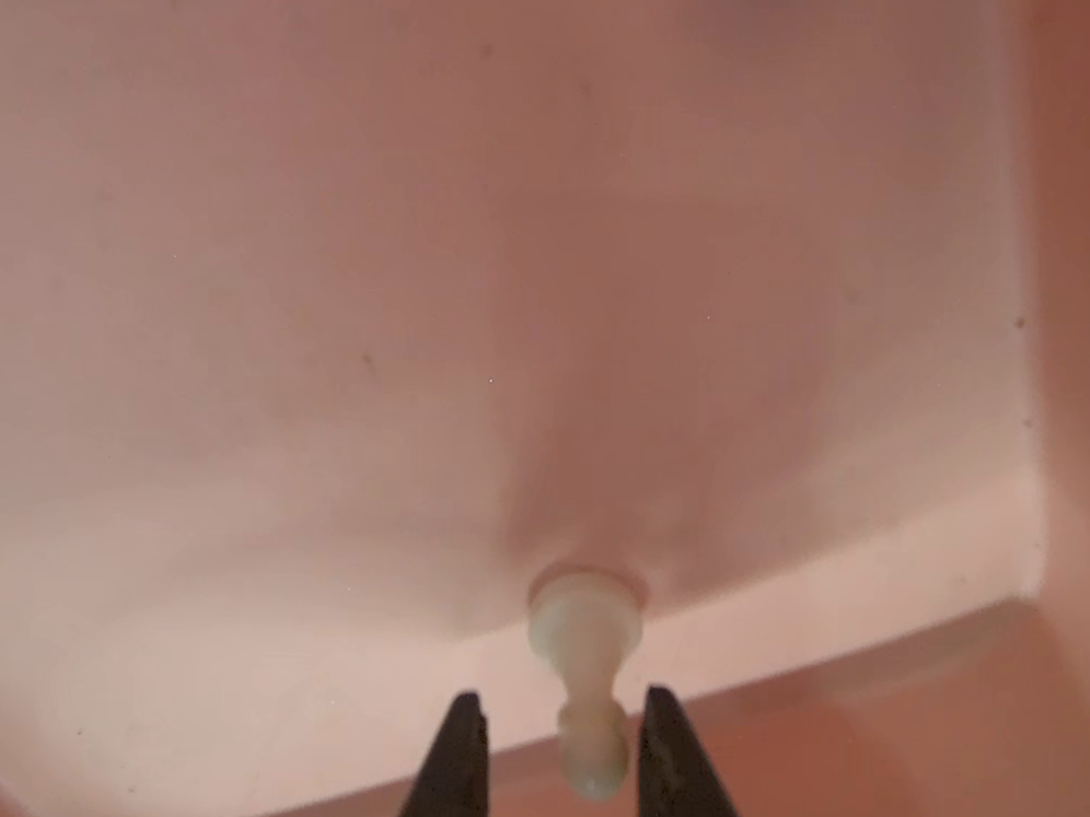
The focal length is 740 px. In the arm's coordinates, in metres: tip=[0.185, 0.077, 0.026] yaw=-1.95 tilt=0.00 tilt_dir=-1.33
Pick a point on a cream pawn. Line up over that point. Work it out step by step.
Cream pawn: at (583, 635)
Where the gripper would land: (549, 733)
Offset right in the image: about 0.005 m
Offset up in the image: about 0.007 m
Image right, in the arm's axes = (cos(yaw), sin(yaw)) = (cos(-1.95), sin(-1.95)) = (-0.370, -0.929)
Image up, in the arm's axes = (-sin(yaw), cos(yaw)) = (0.929, -0.370)
Move = offset right * image right + offset up * image up = 0.005 * (-0.370, -0.929) + 0.007 * (0.929, -0.370) = (0.005, -0.007) m
New position = tip + move = (0.185, 0.077) + (0.005, -0.007) = (0.190, 0.070) m
Length of the move = sqrt(0.005^2 + (-0.007)^2) = 0.009 m
Already lined up (within 0.02 m)? 0.009 < 0.02, so yes
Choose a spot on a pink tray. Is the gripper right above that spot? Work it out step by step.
Pink tray: at (224, 114)
Where the gripper would land: (549, 733)
Offset right in the image: about -0.033 m
Offset up in the image: about 0.071 m
Image right, in the arm's axes = (cos(yaw), sin(yaw)) = (cos(-1.95), sin(-1.95)) = (-0.370, -0.929)
Image up, in the arm's axes = (-sin(yaw), cos(yaw)) = (0.929, -0.370)
Move = offset right * image right + offset up * image up = -0.033 * (-0.370, -0.929) + 0.071 * (0.929, -0.370) = (0.078, 0.004) m
New position = tip + move = (0.185, 0.077) + (0.078, 0.004) = (0.263, 0.081) m
Length of the move = sqrt(0.078^2 + 0.004^2) = 0.078 m
Lined up (within 0.02 m)? 0.078 >= 0.02, so no
